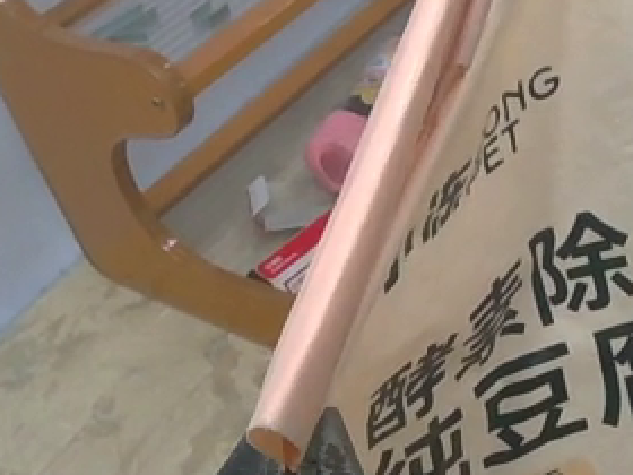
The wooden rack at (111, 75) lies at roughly 41cm from the camera.
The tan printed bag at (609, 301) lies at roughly 18cm from the camera.
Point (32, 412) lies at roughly 49cm from the camera.
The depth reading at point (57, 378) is 50cm.
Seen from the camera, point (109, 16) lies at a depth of 48cm.
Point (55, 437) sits 47cm from the camera.
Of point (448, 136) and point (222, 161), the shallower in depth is point (448, 136).
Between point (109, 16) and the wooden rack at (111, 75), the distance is 8cm.
